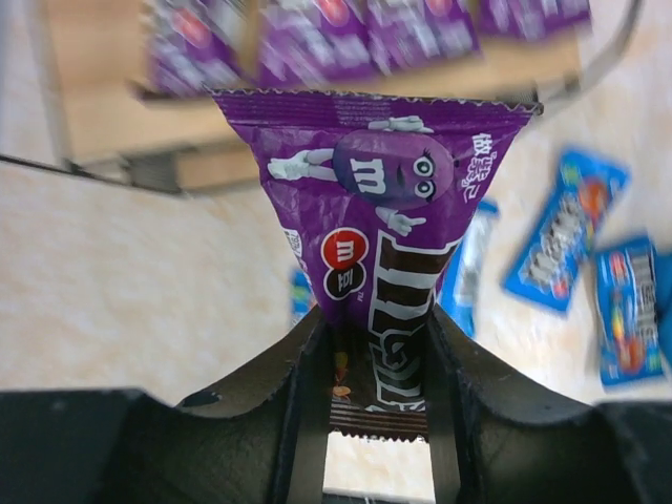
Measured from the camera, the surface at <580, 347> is four hundred four millimetres away.
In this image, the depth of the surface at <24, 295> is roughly four hundred fifty-three millimetres.
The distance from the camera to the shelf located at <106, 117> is two hundred fifty-nine millimetres.
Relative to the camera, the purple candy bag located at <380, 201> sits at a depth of ninety-eight millimetres.
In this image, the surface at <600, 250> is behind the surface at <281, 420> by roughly three hundred twenty millimetres.
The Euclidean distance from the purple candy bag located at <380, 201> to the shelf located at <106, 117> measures two hundred eighteen millimetres.
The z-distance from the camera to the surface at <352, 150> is ninety-four millimetres.
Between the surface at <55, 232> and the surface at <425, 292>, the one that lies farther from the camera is the surface at <55, 232>.
